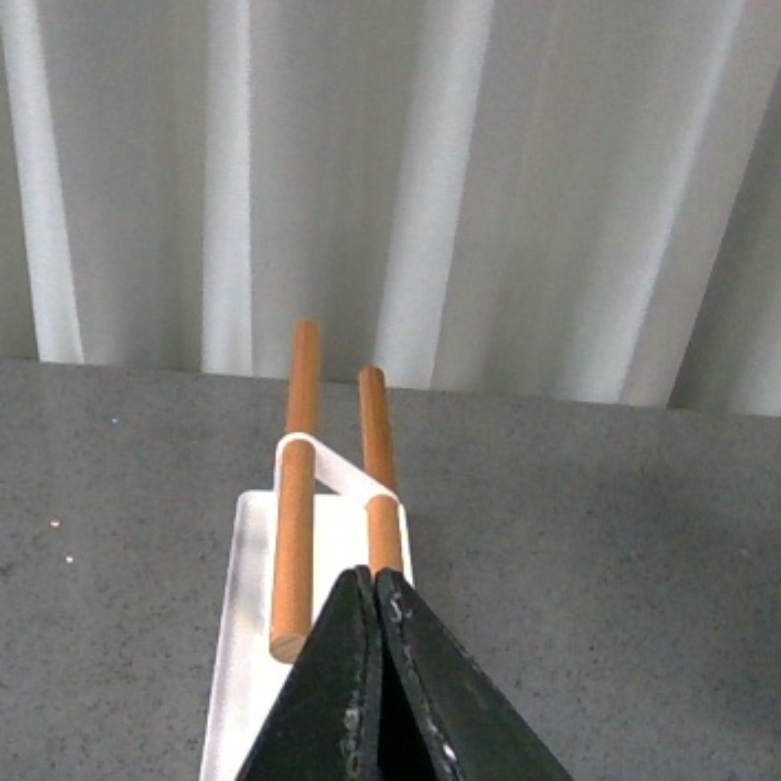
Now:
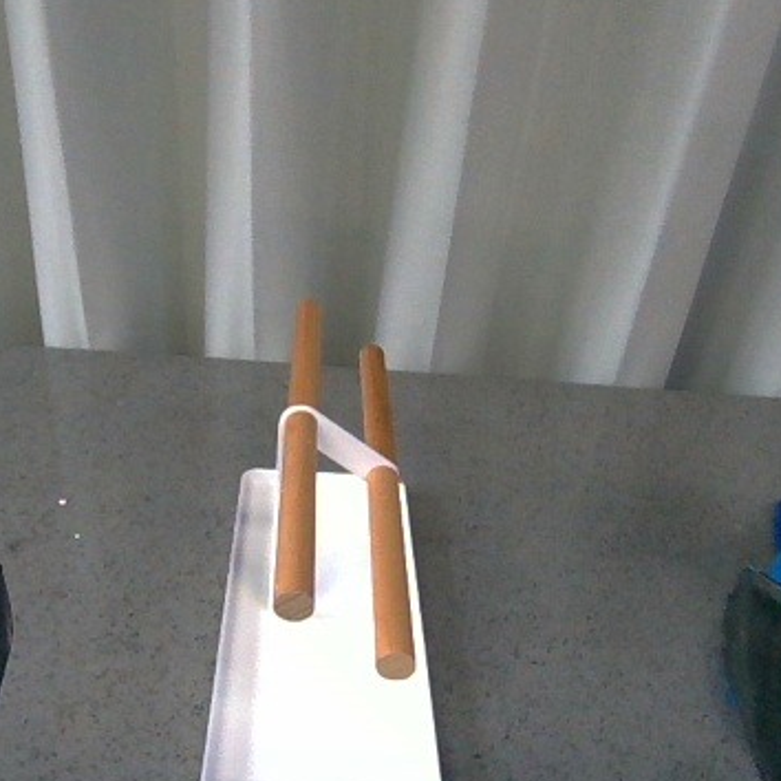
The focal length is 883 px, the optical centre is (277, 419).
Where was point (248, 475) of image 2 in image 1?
[244, 497]
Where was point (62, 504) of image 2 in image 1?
[55, 525]
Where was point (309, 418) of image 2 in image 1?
[307, 446]
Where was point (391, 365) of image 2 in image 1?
[391, 383]
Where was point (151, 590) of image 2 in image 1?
[144, 616]
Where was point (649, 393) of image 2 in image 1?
[652, 412]
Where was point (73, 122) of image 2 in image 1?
[69, 135]
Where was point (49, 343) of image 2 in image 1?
[44, 357]
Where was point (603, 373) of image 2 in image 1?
[606, 391]
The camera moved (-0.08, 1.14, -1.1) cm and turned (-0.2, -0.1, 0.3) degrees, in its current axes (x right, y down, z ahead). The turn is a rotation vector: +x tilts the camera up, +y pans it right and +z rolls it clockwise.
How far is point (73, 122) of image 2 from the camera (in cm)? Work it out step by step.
Match in image 1: (69, 135)
Lens distortion: small
Corrected for the turn = (69, 135) rotated by (0.2, 0.1, -0.3) degrees = (69, 133)
Parallax in y = 133 − 122 = 11 px
Pixels from centre = 133 − 419 = -286 px
Depth = (focal length × move down − pixels from centre × move ahead) ÷ parallax = (883 × 1.14 − (-286) × (-1.1)) ÷ 11 = (1006.62 − 314.6) ÷ 11 = 692.02 ÷ 11 = 62.9 cm
